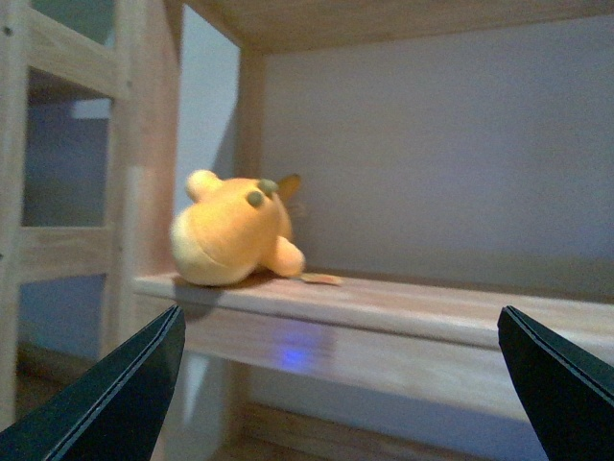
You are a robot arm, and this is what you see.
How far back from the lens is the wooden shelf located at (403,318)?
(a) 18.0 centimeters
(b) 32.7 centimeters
b
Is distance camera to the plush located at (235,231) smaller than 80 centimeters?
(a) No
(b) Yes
b
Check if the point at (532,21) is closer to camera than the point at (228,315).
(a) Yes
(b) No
b
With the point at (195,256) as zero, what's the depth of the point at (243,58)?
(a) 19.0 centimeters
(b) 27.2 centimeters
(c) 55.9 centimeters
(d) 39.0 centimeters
b
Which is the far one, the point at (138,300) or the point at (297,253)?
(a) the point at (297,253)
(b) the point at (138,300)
a
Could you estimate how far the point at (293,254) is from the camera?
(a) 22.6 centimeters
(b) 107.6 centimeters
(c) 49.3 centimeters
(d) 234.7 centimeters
c
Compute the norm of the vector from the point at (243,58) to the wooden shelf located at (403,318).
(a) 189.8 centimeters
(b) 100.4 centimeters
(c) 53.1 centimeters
c
